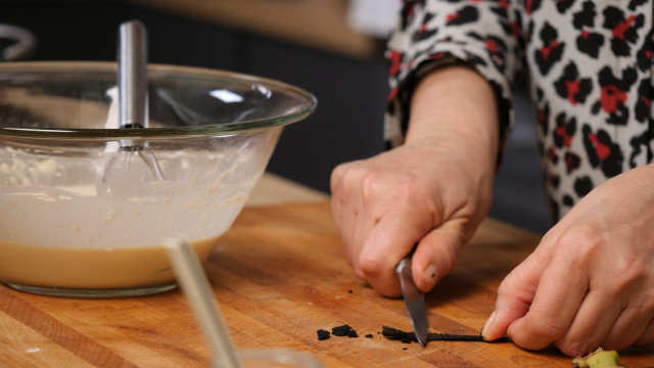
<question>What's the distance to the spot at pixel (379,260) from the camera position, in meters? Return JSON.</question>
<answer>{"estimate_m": 0.821}</answer>
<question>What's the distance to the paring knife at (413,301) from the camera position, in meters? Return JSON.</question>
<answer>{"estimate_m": 0.813}</answer>
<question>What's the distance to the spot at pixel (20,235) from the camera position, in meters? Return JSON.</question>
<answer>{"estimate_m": 0.796}</answer>
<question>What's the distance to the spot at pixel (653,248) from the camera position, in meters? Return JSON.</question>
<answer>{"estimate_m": 0.744}</answer>
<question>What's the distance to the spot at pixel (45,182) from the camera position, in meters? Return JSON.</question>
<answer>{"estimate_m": 0.785}</answer>
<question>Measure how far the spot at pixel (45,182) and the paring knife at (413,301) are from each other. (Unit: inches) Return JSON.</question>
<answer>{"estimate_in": 9.3}</answer>
